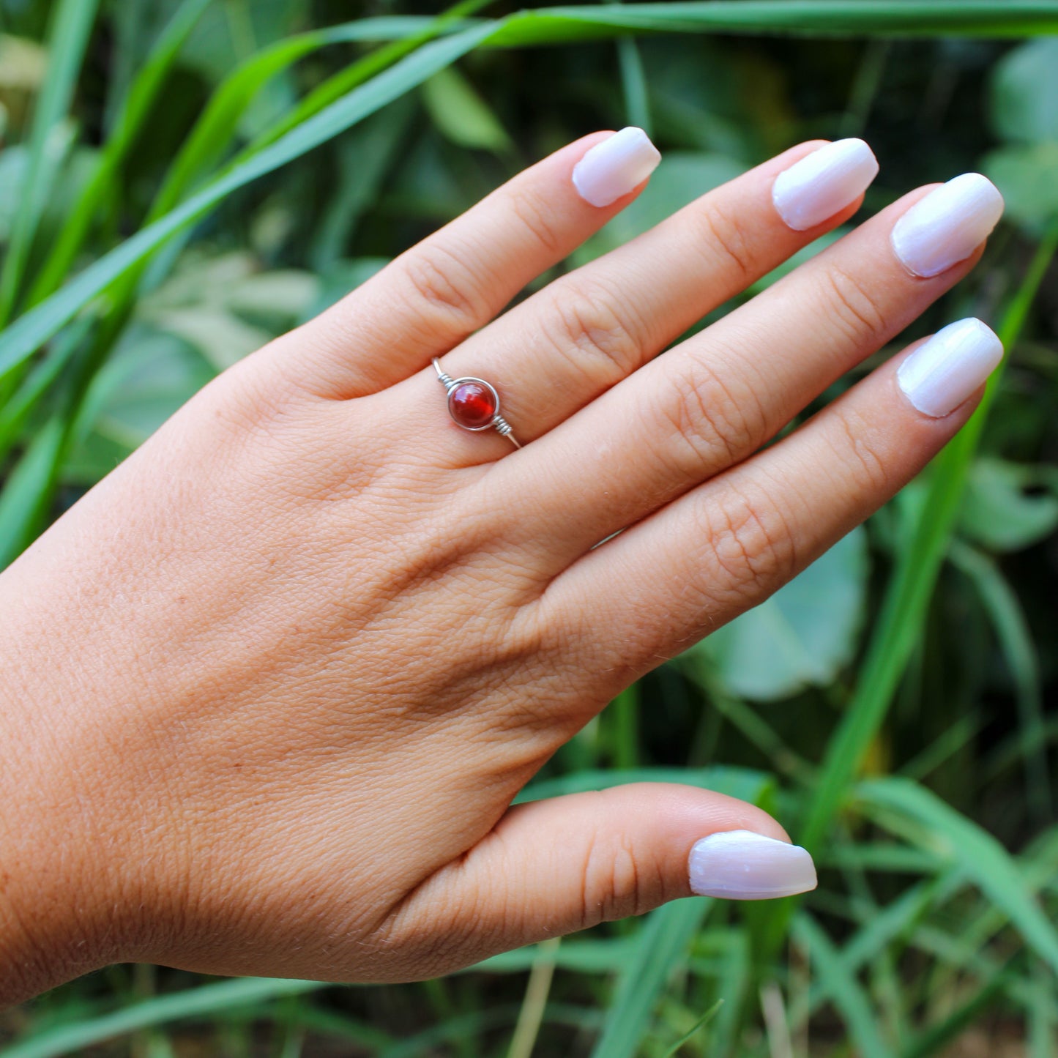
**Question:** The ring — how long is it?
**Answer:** 18 mm

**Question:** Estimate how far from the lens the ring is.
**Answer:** 185 mm

